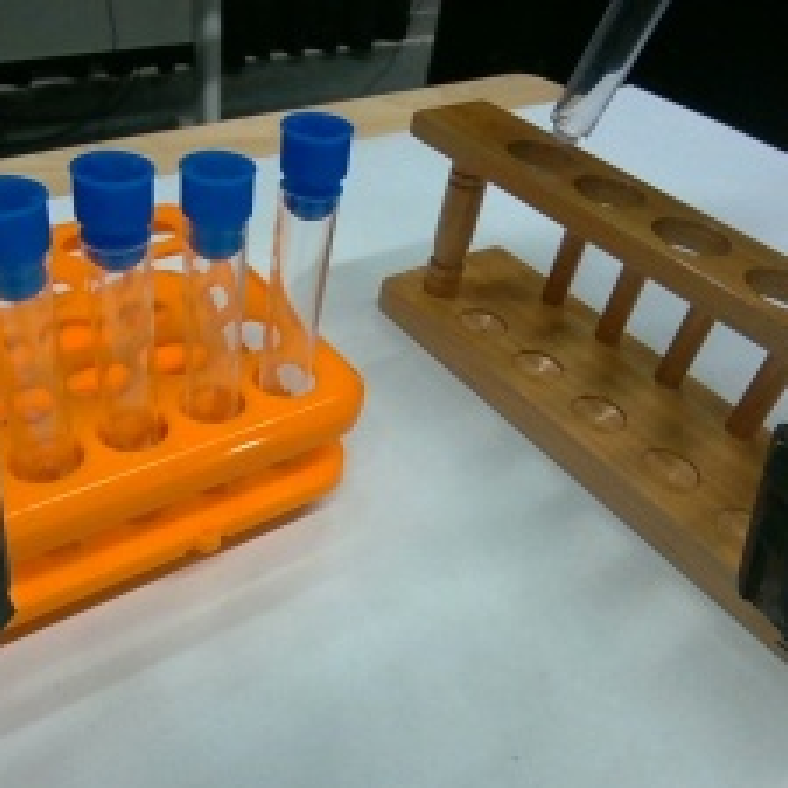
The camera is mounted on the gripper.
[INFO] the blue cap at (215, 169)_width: 1.4 centimetres
